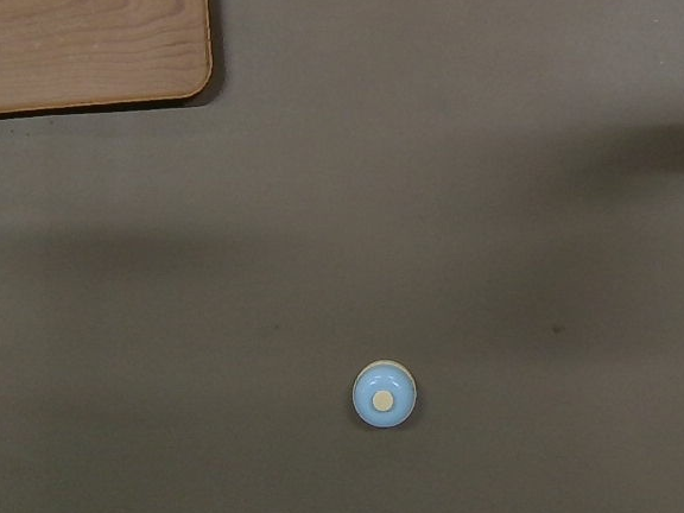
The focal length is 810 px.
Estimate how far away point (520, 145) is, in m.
0.852
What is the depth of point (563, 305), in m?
0.841
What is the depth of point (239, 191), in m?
0.849
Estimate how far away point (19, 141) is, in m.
0.847
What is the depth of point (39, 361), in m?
0.818
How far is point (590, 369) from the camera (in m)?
0.837
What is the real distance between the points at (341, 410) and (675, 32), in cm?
52.8
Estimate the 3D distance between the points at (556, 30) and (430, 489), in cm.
49.2
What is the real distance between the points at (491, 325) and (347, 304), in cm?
15.0
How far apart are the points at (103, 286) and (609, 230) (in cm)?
52.7
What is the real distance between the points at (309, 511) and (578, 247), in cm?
38.2
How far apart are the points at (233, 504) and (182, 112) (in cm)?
40.2
